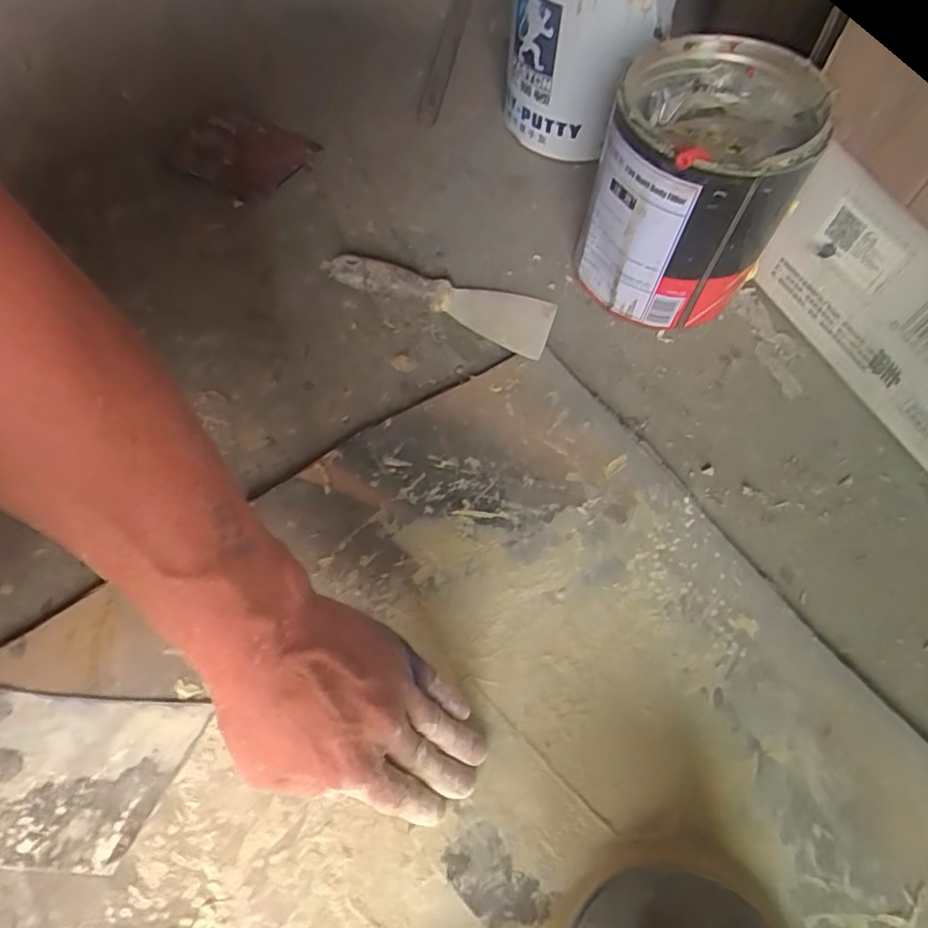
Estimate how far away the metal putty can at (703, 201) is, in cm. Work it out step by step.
Edge pixels: (744, 37), (664, 331)
Actual span ≈ 25.2 cm
Apparent span = √((744 - 664)² + (331 - 37)²) = 305 px
Focal length ≈ 580 px
Depth = focal length × actual span / apparent span = 580 × 25.2 / 305 = 47.9 cm
